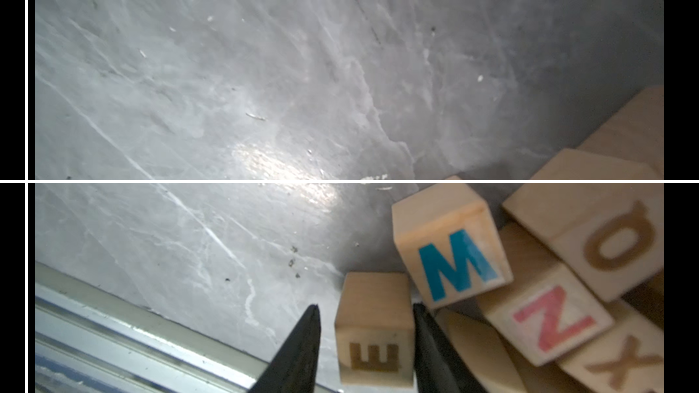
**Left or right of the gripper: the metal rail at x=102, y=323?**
left

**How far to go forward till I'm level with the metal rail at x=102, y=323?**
2.2cm

